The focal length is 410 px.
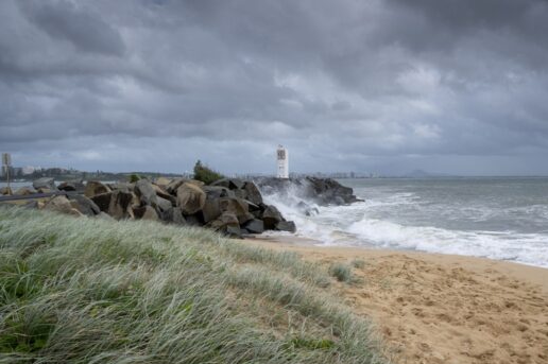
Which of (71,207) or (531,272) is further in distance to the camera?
(71,207)

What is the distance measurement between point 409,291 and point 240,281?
3.90 meters

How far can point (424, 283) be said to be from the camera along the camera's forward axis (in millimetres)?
8077

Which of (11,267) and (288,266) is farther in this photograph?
(288,266)

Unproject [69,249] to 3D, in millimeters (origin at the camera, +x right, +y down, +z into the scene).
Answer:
(-1998, 687, 4341)

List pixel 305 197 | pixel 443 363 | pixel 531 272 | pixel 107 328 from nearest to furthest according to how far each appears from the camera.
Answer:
pixel 107 328, pixel 443 363, pixel 531 272, pixel 305 197

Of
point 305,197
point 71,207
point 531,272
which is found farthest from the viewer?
point 305,197

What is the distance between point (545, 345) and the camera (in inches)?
202

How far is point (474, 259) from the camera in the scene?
1141cm

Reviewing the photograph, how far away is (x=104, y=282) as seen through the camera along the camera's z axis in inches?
141

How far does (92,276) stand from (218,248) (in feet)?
13.5

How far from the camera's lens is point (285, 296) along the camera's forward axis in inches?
200

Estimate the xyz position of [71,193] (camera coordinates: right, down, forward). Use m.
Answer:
(-7.59, 0.50, 16.76)

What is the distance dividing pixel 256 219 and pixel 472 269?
35.1 ft

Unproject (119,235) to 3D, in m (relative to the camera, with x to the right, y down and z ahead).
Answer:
(-2.06, 0.74, 5.87)

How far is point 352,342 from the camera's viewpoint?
161 inches

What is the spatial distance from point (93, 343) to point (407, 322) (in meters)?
4.51

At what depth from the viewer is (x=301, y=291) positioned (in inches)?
208

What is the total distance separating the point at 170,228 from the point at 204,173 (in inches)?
876

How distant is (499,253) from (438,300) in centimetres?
711

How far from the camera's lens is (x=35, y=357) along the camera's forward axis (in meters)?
2.50

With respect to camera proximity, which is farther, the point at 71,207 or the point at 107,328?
the point at 71,207

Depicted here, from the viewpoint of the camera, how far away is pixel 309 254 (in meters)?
11.3
